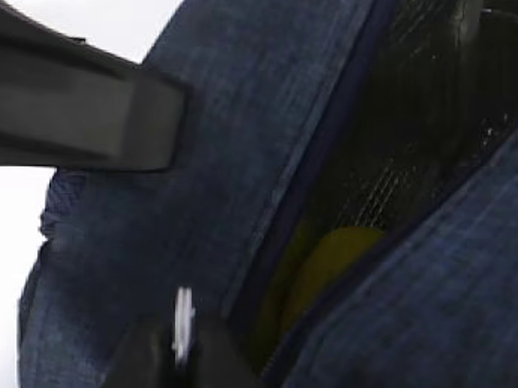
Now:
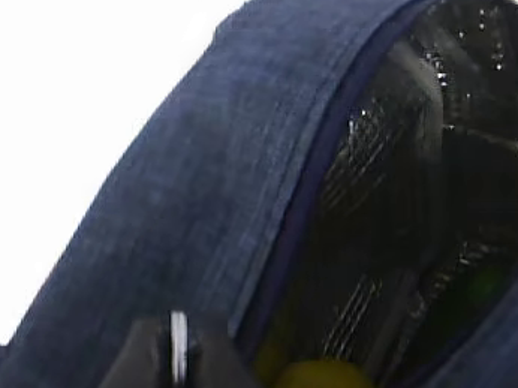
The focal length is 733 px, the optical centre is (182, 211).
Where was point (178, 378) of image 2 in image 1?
on the gripper
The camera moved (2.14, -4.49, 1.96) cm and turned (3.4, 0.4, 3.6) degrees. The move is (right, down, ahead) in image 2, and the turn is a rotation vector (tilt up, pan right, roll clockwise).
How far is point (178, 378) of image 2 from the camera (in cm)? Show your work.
Match in image 1: it moves with the camera, so can't triangulate
Estimated depth ≈ 10.3 cm
